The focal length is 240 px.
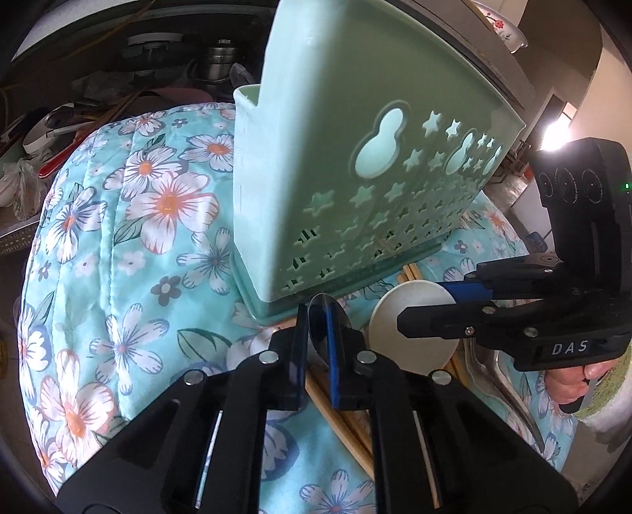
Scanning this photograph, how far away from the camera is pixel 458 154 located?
99mm

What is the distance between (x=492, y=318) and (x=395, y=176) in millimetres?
77

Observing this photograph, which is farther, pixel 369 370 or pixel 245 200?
pixel 245 200

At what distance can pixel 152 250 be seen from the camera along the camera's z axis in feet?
0.399

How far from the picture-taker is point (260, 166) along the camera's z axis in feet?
0.230

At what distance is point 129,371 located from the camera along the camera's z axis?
0.078m

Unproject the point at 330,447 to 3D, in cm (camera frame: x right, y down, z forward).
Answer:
(0.7, 9.8, 9.2)

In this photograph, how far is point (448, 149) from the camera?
3.56 inches

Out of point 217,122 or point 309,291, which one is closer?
point 309,291

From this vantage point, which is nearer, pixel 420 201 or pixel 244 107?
pixel 244 107

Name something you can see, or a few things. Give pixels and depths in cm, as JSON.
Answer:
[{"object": "mint-green utensil holder", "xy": [356, 158], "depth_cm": 6.7}, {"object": "floral quilted cloth", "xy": [119, 257], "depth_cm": 11.0}, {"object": "metal spoon", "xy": [320, 316], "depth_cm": 11.4}, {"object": "white ceramic spoon", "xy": [388, 323], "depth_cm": 13.0}]

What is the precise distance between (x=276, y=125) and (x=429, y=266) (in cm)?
17.2

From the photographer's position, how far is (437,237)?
18.9 centimetres

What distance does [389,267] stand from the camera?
0.160 metres

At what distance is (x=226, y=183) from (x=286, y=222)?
4.55 inches

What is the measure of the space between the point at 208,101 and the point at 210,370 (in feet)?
1.566

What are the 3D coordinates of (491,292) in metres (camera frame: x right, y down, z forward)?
(0.108, 0.026, 0.121)

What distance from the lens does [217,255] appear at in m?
0.138
